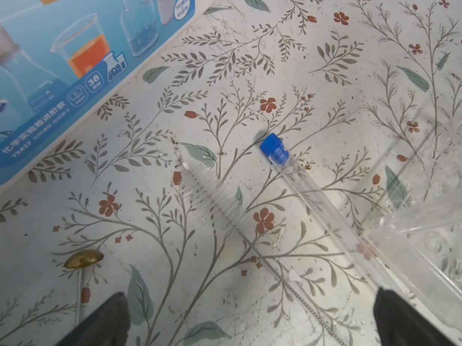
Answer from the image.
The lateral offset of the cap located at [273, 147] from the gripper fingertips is 1.7cm to the right.
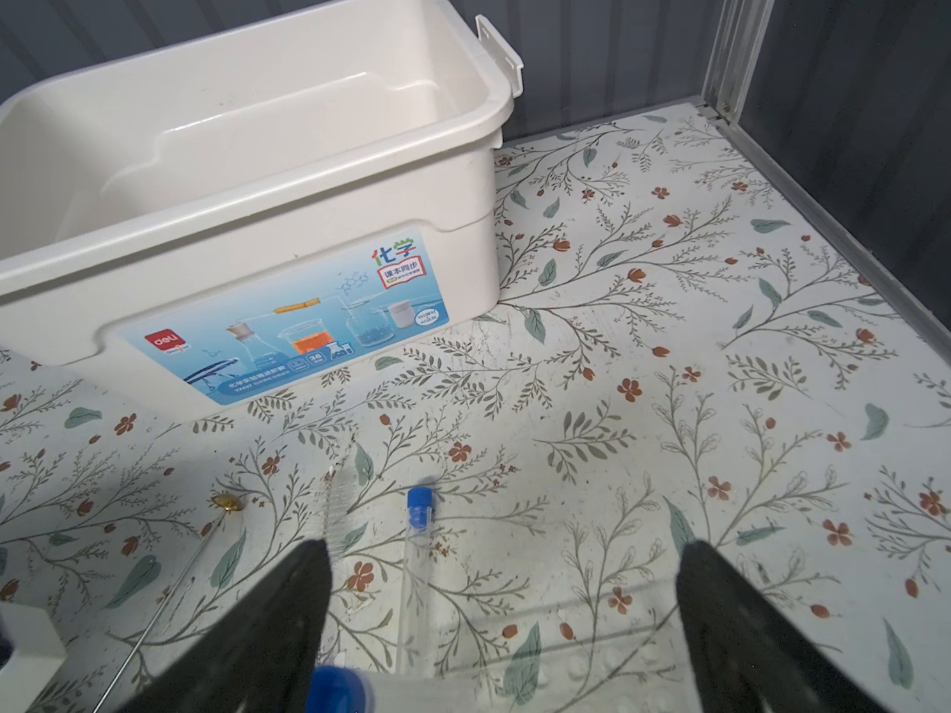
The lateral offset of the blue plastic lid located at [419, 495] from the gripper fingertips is 5.2cm to the left.
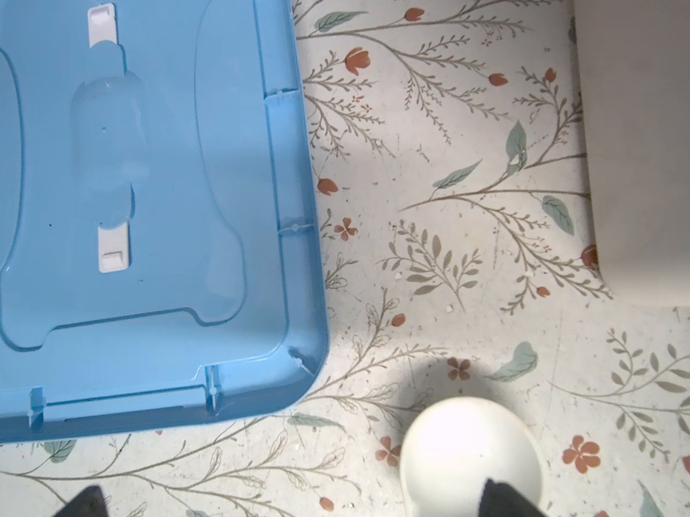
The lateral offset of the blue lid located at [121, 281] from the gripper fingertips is 10.1cm to the left.
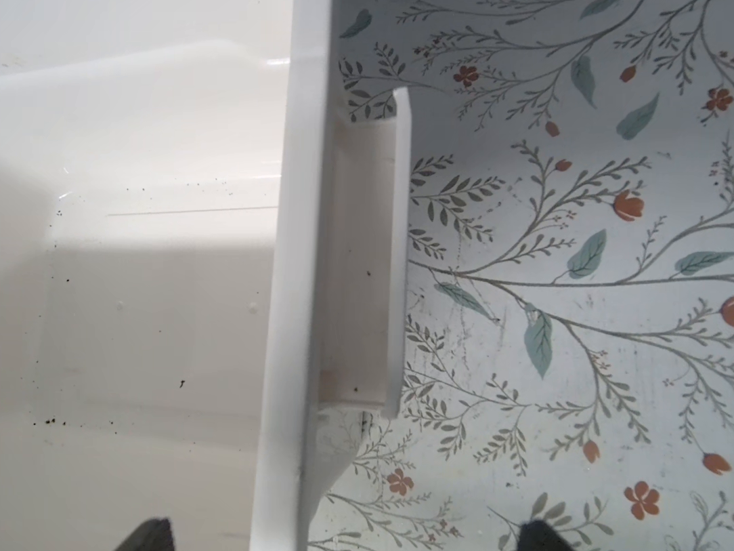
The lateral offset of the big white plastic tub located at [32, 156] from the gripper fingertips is 22.6cm to the left.
